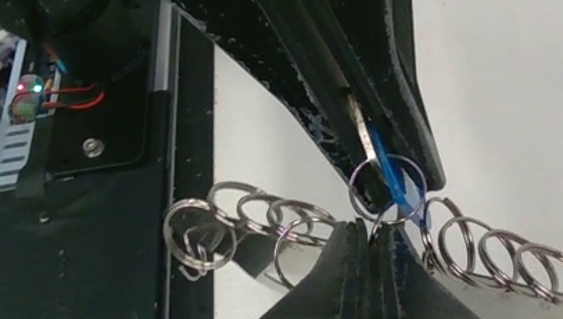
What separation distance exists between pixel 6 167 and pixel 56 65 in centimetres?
8.2

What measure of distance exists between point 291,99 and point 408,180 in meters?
0.035

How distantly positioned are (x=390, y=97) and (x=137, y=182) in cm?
32.5

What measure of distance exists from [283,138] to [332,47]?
30.3 centimetres

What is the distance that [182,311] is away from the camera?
0.378 meters

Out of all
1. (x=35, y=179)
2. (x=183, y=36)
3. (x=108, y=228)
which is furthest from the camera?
(x=183, y=36)

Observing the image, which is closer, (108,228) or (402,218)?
(402,218)

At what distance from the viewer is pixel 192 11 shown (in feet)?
0.376

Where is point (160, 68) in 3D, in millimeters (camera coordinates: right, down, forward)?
(-91, -70, 483)

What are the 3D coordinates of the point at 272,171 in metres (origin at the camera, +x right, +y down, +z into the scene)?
(-0.004, 0.008, 0.412)

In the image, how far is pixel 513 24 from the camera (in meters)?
0.433

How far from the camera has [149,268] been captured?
1.290 feet

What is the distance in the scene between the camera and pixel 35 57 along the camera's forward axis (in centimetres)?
49.3

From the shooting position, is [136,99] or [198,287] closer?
[198,287]

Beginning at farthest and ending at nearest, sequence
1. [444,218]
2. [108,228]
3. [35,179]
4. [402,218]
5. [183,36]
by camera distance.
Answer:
[183,36] > [35,179] > [108,228] > [444,218] > [402,218]

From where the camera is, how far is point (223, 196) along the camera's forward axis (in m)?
0.412

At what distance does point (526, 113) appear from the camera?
15.43 inches

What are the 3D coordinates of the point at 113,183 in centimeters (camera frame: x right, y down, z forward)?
(-11.2, 1.7, 43.1)

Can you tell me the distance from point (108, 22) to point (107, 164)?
0.099 m

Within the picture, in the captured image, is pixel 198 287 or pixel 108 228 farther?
pixel 108 228

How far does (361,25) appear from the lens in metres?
0.117

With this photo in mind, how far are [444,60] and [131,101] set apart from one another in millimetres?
232

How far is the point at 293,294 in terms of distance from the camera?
0.098 m
